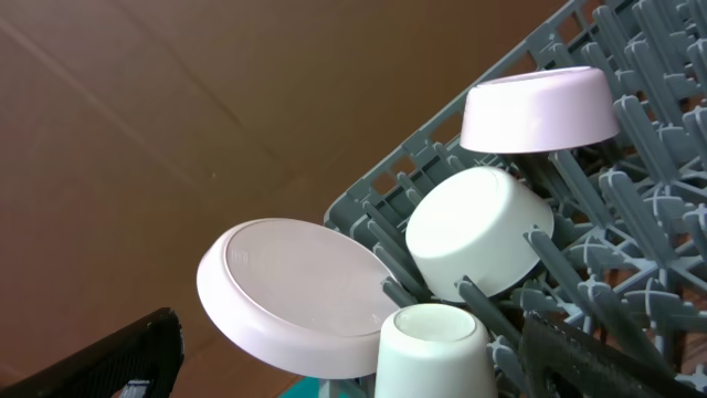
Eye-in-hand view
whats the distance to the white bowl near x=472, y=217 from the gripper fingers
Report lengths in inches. 7.3 inches.
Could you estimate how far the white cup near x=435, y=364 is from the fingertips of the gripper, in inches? 3.8 inches.
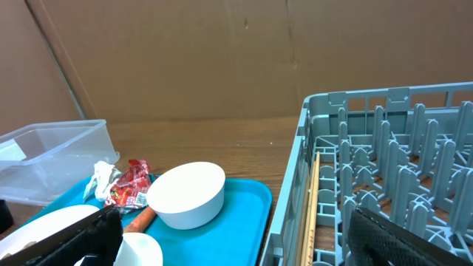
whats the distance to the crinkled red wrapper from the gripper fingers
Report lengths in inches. 14.9 inches.
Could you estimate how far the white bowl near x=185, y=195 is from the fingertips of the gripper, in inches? 12.4 inches.
